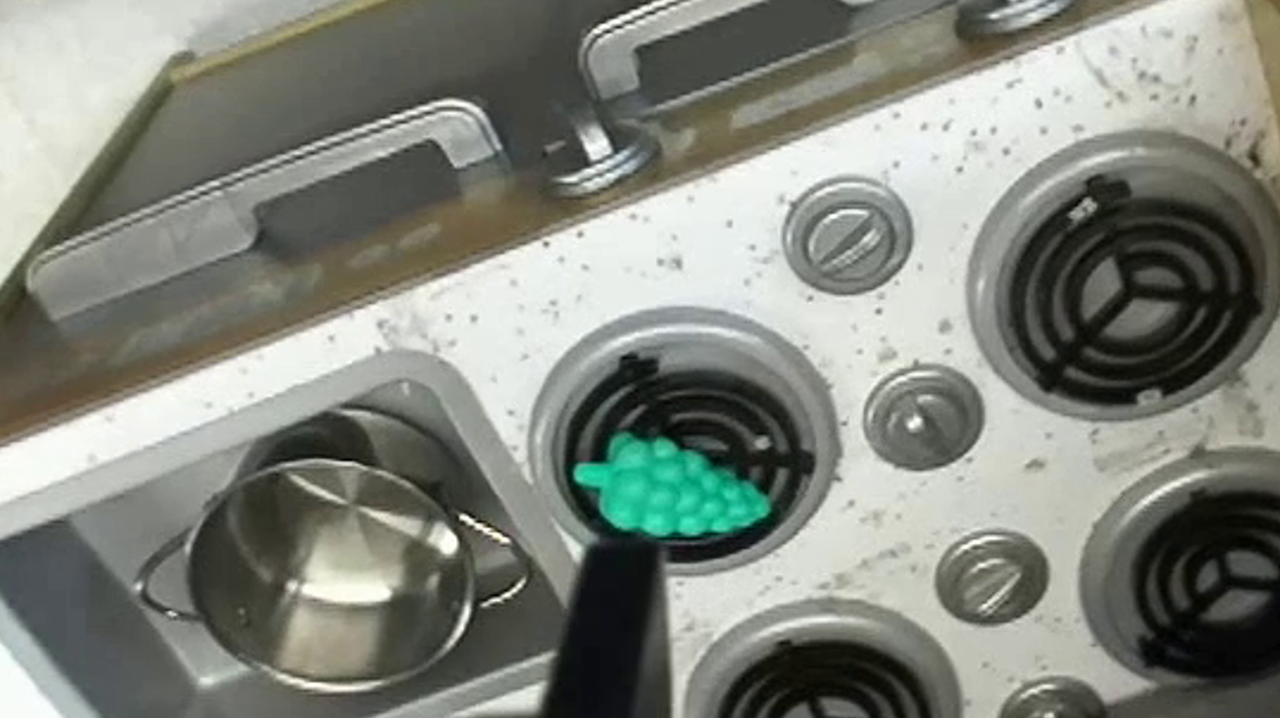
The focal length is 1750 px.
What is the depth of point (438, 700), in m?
0.830
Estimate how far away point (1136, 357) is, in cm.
73.4
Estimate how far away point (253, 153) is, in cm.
94.1
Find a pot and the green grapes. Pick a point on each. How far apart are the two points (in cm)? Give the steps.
Pot: at (331, 571), depth ≈ 80.6 cm
Green grapes: at (669, 483), depth ≈ 71.4 cm
Offset across the image ≈ 17.1 cm
Depth offset = 80.6 - 71.4 = 9.2 cm
Straight-line distance = √(offset across the image² + depth offset²) = √(17.1² + 9.2²) = 19.4 cm
